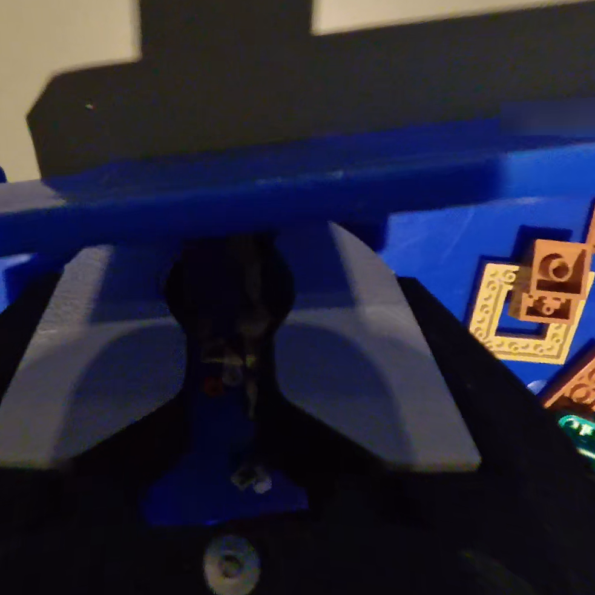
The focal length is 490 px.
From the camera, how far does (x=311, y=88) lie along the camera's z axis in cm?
13.3

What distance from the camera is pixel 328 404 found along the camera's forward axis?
75 mm

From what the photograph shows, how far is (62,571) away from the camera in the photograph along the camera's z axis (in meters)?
0.050

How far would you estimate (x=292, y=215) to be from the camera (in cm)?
4.5

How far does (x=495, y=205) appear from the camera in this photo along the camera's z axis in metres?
0.151

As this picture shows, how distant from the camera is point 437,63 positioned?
13.3 centimetres

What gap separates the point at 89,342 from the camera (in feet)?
0.254

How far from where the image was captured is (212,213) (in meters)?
0.044
